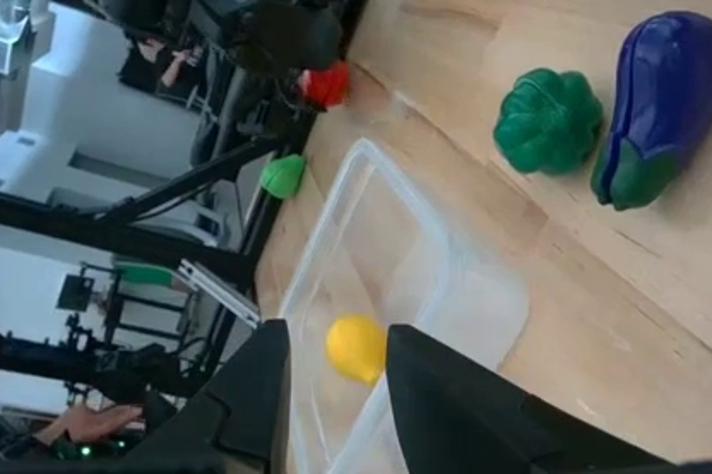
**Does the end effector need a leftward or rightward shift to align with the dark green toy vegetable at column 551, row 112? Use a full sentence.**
To line up with the dark green toy vegetable at column 551, row 112, the gripper must shift right.

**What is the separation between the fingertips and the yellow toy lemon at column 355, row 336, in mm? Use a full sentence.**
Right now, the yellow toy lemon at column 355, row 336 is 274 mm from the gripper tips.

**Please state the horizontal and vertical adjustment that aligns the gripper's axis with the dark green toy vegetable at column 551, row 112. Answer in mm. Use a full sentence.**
The in-plane displacement from the gripper axis to the dark green toy vegetable at column 551, row 112 amounts to 113 mm to the right and 28 mm up.

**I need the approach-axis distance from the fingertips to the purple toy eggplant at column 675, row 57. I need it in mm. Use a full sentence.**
In the pointing direction, the distance still to close between the jaws and the purple toy eggplant at column 675, row 57 is 116 mm.

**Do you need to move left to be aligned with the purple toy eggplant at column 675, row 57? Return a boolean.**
False

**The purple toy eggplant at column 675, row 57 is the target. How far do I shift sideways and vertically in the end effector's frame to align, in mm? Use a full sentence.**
Aligning the claw with the purple toy eggplant at column 675, row 57 in the gripper frame takes 134 mm to the right and 52 mm up.

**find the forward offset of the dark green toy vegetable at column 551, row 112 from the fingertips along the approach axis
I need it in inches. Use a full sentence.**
In the pointing direction, the distance still to close between the jaws and the dark green toy vegetable at column 551, row 112 is 6.3 in.

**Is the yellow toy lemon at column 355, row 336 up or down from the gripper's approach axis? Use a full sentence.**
In the gripper's own frame, the vertical direction toward the yellow toy lemon at column 355, row 336 is down.

